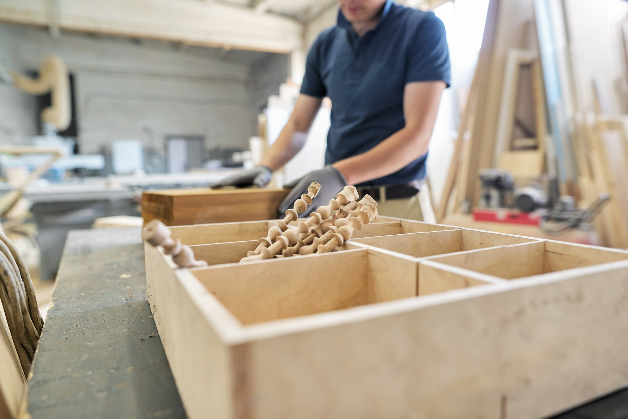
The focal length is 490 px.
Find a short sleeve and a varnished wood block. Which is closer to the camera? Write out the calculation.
Short sleeve: pixel (429, 52), depth ≈ 139.5 cm
Varnished wood block: pixel (211, 204), depth ≈ 126.4 cm
Depths: 126.4 < 139.5
Answer: varnished wood block
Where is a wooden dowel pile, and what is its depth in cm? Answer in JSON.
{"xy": [316, 226], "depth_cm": 88.1}
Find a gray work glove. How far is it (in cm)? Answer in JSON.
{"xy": [323, 195], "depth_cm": 127.0}
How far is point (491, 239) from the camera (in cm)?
89.3
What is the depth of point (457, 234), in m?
0.953
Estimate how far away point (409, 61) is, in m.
1.460
